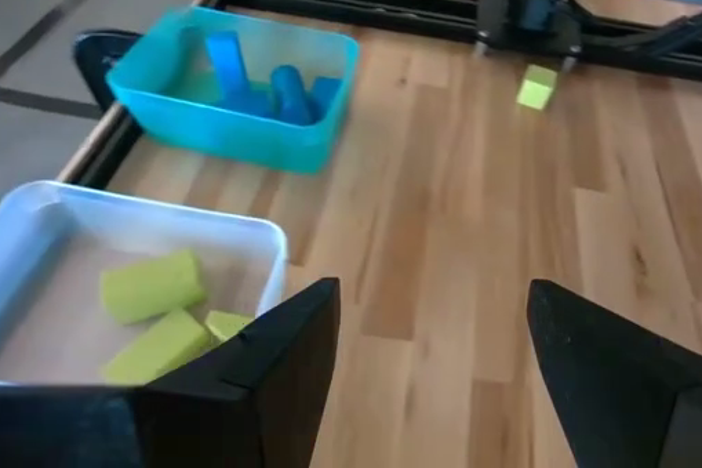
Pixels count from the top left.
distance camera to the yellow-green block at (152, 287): 29.9 centimeters
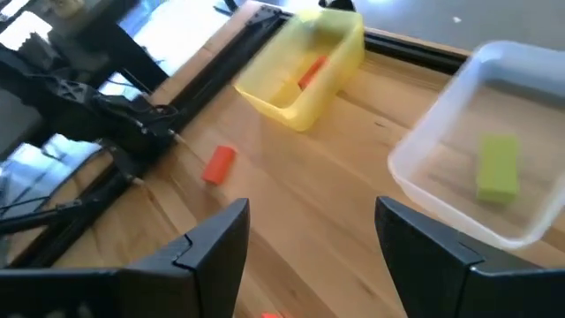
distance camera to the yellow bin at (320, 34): 49.2 centimeters
